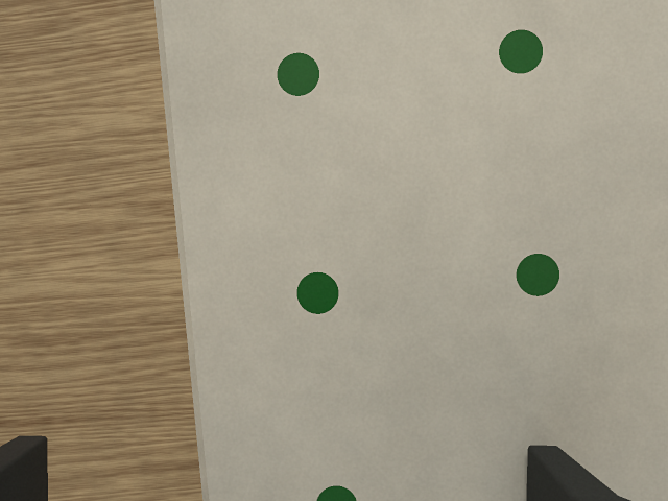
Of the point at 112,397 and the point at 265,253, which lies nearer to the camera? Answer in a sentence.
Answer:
Comparing the point at 112,397 and the point at 265,253, the smaller distance from the camera belongs to the point at 265,253.
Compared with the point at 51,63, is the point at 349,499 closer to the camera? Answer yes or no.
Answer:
Yes.
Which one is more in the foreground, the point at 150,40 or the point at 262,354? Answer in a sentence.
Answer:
Of the point at 262,354 and the point at 150,40, the one nearer the lens is the point at 262,354.
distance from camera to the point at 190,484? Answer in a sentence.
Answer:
The estimated depth of the point at 190,484 from the camera is 41.3 inches.
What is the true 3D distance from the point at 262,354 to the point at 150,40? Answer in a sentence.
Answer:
The point at 262,354 and the point at 150,40 are 41.8 inches apart.
